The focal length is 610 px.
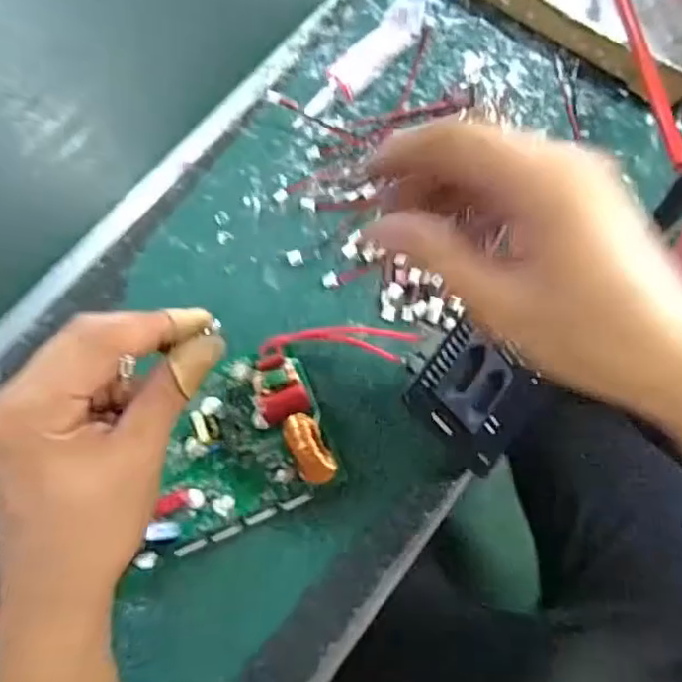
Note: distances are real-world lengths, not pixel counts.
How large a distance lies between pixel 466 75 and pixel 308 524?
1.063ft

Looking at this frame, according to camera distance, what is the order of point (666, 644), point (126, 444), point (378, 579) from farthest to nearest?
point (666, 644) > point (378, 579) > point (126, 444)

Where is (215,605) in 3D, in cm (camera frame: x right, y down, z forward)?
(-6.7, 14.7, 36.3)

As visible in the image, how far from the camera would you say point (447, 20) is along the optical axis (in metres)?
0.441

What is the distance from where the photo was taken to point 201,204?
1.380 feet

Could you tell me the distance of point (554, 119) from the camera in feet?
1.358

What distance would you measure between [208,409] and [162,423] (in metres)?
0.102

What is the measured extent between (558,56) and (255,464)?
35.6cm

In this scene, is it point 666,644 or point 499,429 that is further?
point 666,644

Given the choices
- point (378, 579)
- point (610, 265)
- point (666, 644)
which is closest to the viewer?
point (610, 265)

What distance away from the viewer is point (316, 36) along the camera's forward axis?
451 millimetres

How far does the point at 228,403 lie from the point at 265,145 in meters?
0.181

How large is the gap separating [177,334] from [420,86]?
0.885 ft

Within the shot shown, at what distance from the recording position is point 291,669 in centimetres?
35.1

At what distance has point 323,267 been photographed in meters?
0.399

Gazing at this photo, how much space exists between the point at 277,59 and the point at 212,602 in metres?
0.367

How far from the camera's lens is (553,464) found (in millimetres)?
546

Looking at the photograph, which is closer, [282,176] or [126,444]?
[126,444]

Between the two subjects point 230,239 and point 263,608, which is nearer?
point 263,608

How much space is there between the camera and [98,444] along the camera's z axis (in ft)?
0.847

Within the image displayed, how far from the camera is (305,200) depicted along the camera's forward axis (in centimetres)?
41.0

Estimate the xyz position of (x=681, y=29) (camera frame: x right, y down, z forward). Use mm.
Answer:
(253, -232, 413)

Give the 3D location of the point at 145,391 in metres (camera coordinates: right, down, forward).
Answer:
(-0.080, 0.020, 0.271)
